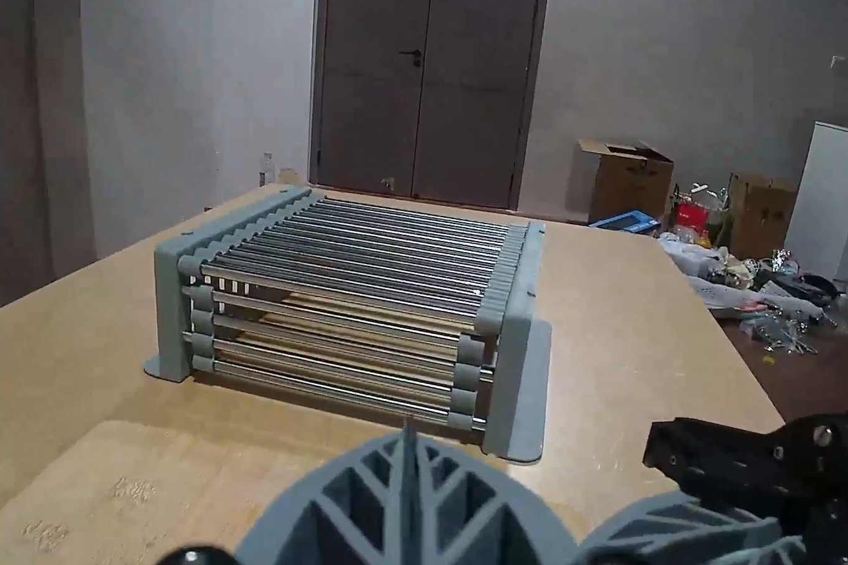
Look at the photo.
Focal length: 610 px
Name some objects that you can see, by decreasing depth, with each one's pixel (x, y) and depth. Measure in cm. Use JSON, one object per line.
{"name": "cardboard box", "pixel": [628, 177], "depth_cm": 349.1}
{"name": "cardboard box", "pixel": [760, 208], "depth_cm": 338.1}
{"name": "gray metal rod rack", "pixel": [517, 389], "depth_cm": 33.5}

